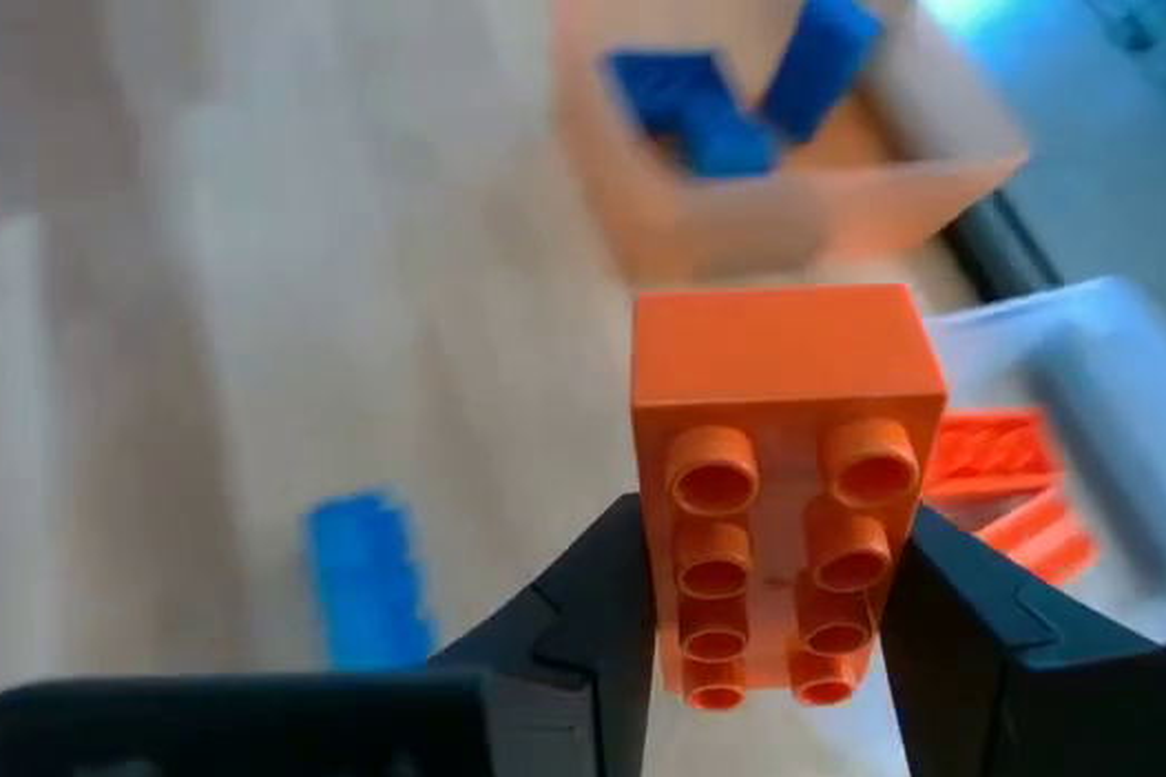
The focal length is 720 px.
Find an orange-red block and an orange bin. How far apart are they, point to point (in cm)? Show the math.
Orange-red block: at (786, 377), depth ≈ 7.1 cm
Orange bin: at (919, 147), depth ≈ 36.5 cm
Difference in the image plane ≈ 16.7 cm
Depth difference = 36.5 − 7.1 = 29.4 cm
Distance = √(difference in the image plane² + depth difference²) = √(16.7² + 29.4²) = 33.8 cm
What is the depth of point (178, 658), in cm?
18.8
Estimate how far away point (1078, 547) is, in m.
0.270
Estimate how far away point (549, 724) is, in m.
0.047
